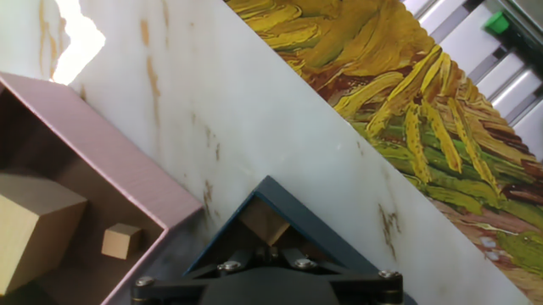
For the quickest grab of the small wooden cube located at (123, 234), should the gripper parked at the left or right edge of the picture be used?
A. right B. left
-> B
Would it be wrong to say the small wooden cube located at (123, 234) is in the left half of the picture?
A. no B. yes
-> A
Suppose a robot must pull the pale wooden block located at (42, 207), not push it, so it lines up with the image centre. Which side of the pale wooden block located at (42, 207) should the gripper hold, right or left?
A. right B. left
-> A
